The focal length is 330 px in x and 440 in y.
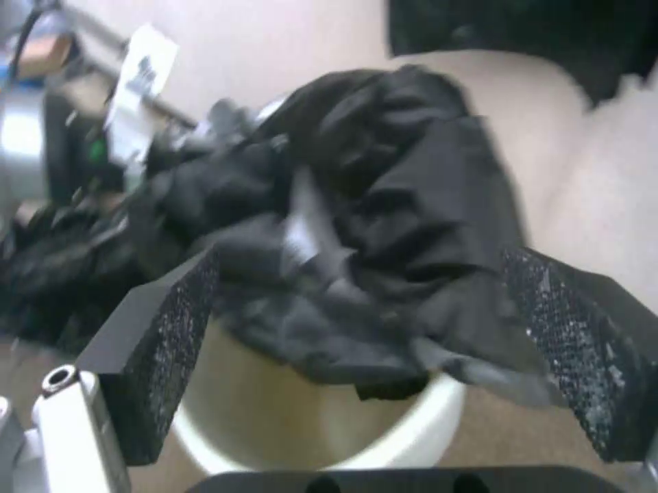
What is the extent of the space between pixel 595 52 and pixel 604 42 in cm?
1.0

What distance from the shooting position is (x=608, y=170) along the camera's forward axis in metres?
0.417

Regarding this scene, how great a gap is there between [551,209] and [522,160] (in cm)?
7.0

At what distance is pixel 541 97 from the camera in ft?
1.413

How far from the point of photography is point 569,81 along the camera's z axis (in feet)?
1.318

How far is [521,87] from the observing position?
441 mm

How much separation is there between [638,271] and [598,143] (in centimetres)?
15.1

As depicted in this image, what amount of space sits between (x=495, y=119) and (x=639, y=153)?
0.165m

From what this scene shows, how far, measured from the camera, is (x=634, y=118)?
1.234ft

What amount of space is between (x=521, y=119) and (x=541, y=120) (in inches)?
0.97

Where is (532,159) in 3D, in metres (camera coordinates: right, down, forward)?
(0.289, -0.094, 0.473)

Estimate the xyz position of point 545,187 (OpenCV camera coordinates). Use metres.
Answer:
(0.312, -0.063, 0.479)

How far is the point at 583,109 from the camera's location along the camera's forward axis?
404mm

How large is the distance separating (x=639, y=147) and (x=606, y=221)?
0.085m

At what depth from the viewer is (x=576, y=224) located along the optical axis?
471 mm

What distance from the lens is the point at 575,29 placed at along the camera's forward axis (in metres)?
0.343

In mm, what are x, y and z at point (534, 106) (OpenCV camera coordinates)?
(274, -140, 441)

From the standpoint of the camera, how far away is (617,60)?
1.136 ft
